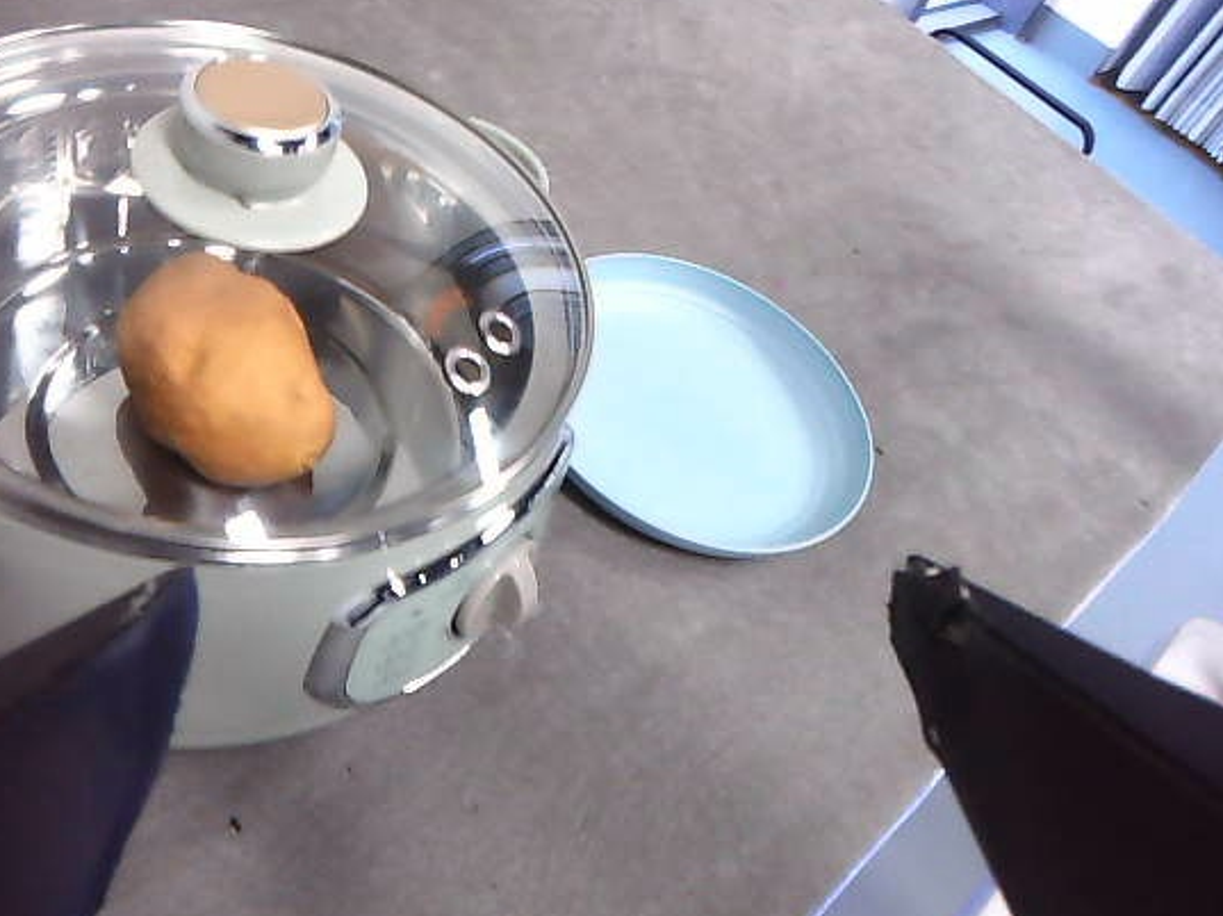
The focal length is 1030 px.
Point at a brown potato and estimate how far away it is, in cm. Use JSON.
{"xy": [226, 386], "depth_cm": 34.9}
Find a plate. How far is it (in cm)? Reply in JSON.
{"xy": [723, 436], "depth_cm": 54.9}
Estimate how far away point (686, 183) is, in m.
0.707
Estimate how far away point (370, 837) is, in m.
0.366
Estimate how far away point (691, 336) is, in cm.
59.6
